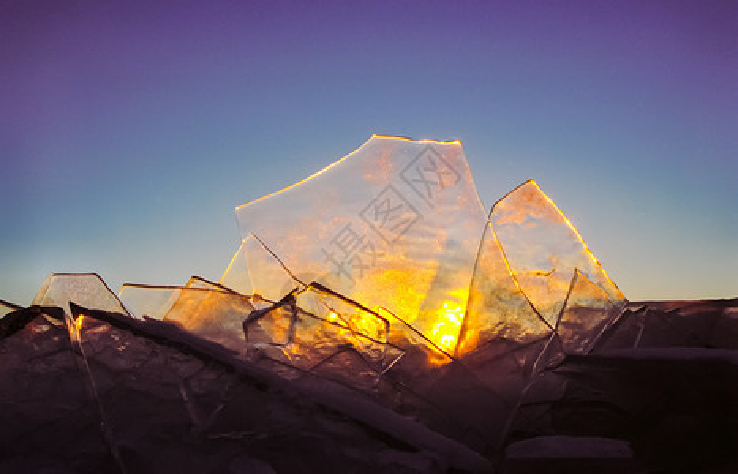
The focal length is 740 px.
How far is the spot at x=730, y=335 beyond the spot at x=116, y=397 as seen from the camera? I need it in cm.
about 12.9 cm
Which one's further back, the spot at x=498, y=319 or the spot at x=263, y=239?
the spot at x=263, y=239
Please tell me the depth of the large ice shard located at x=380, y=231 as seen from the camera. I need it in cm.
about 122.9 cm
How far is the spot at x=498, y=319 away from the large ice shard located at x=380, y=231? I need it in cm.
about 27.2 cm
